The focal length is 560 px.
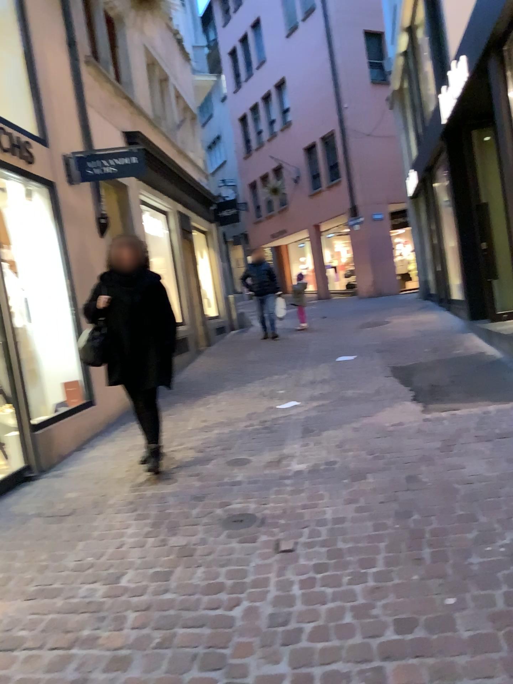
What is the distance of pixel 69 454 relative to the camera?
4.75 metres

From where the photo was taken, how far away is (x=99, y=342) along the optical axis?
4094 mm

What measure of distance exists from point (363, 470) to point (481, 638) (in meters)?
1.62

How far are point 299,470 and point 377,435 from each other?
2.35 feet

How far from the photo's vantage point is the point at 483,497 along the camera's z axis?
9.12 feet

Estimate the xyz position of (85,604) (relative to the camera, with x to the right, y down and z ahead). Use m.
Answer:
(-0.72, 1.15, 2.40)

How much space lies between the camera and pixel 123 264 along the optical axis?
13.4ft

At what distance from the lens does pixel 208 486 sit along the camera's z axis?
3578 millimetres

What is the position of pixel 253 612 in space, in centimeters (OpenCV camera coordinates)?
(-1, 108, 220)

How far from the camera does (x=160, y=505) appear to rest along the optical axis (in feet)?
11.0

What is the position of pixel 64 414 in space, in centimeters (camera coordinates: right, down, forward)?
(-164, 68, 485)

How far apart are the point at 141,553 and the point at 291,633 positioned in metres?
1.01

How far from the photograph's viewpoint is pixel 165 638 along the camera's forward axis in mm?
2123

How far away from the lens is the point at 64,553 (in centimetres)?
288

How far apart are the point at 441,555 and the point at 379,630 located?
52 centimetres

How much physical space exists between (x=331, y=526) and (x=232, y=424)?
2.22m

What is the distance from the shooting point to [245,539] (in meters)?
2.80
